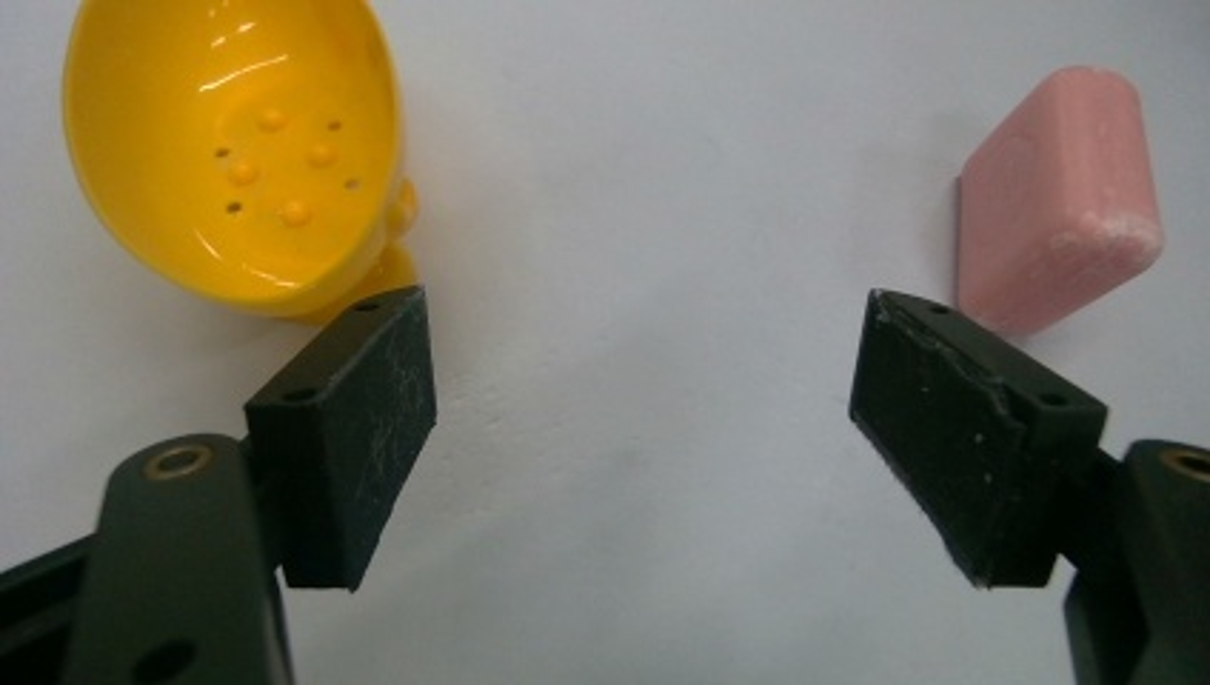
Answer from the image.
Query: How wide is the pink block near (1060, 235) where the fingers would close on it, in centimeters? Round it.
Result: ~6 centimeters
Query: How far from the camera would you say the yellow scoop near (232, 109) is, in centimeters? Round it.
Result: ~18 centimeters
